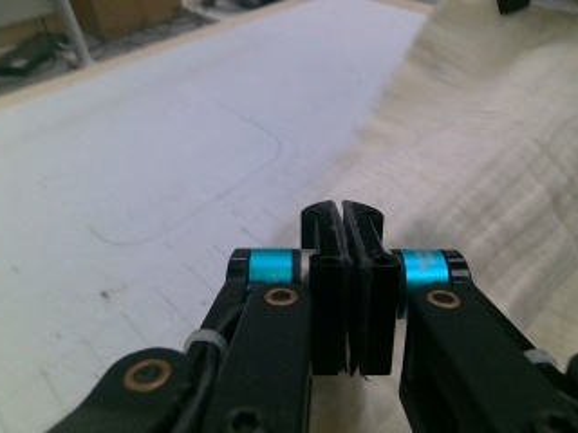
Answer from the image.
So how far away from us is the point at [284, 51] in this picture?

0.421 meters

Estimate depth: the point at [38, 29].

2.042 meters

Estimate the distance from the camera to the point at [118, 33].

2.167 meters

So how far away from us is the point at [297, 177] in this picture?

0.269 meters

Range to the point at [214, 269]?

0.214 meters

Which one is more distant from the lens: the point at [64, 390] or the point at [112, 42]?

The point at [112, 42]

